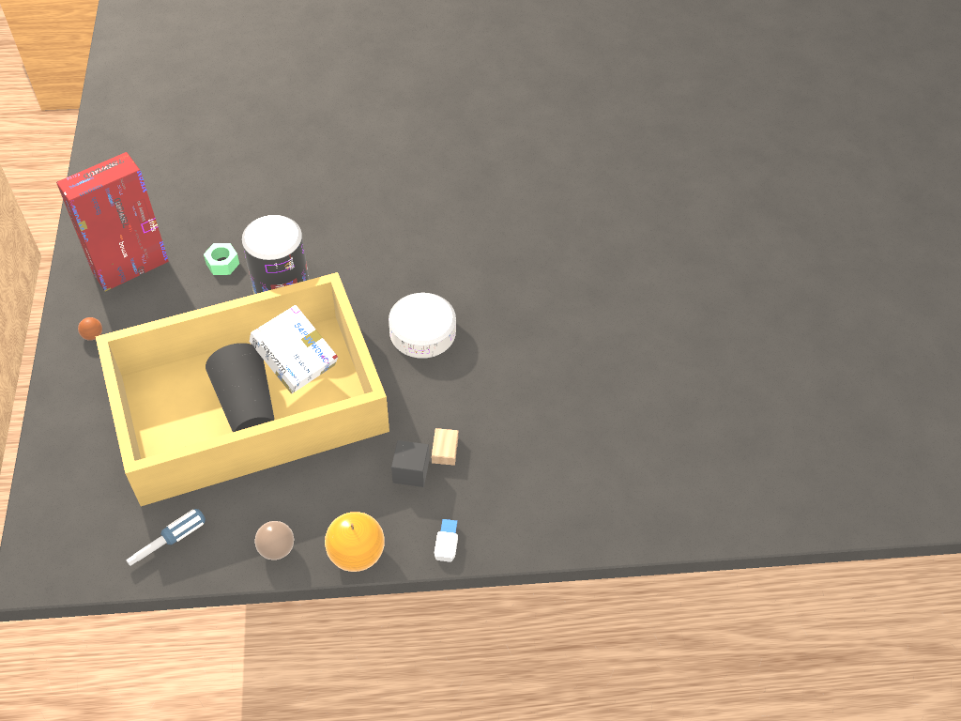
Now determine: the spot at pixel [718, 73] or the ball located at [89, 329], which is farther from the camera? spot at pixel [718, 73]
Is the camera more than 300 cm away from the can located at [274, 253]? (yes/no) No.
How far away from the viewer does the spot at pixel [236, 473] sit, in centimetres? 132
Could you tell me how far apart the ball located at [89, 329] and the can located at [274, 253] really are, in centimetres? 26
Could you work out the distance between the spot at pixel [663, 38] and the spot at pixel [21, 369], in centimetres? 141
What's the camera's distance to the spot at pixel [205, 368], in centimetres? 136
Could you estimate how far the spot at pixel [312, 290] is from the camera, in centimetres? 140
Let me know the depth of the spot at pixel [663, 38]. Use centimetres. 181
